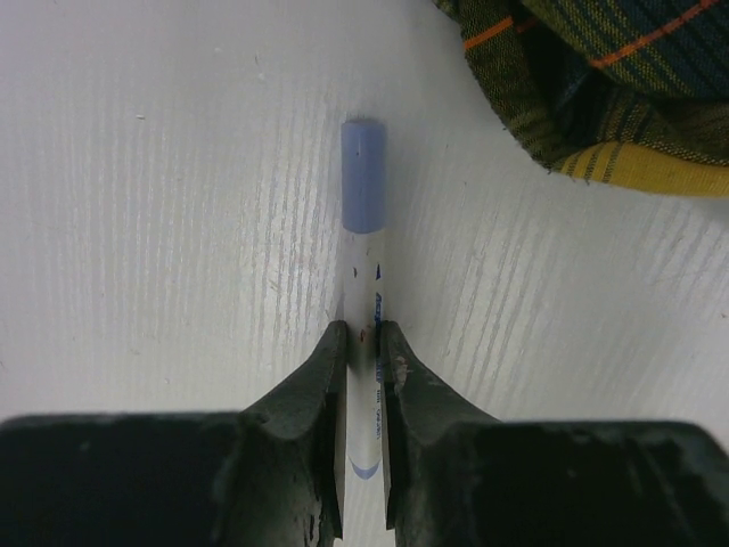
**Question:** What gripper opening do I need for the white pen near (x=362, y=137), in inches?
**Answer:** ~0.5 in

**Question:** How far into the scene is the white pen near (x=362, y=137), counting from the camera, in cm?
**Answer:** ~12.3 cm

